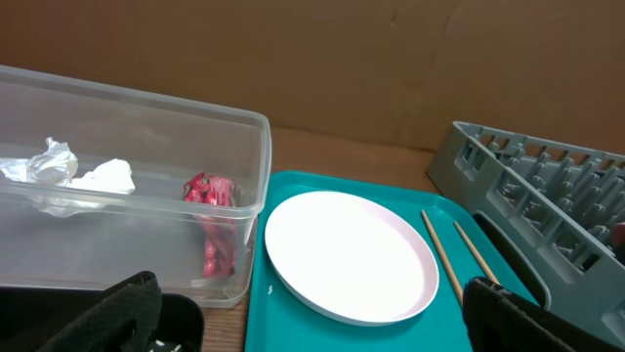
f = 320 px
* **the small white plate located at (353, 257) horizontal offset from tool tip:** 43mm right.
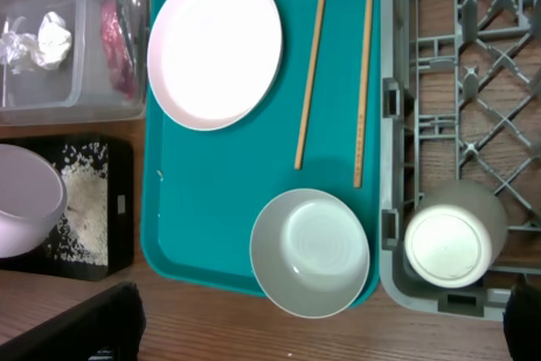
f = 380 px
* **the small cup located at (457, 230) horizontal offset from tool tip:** 84mm right.
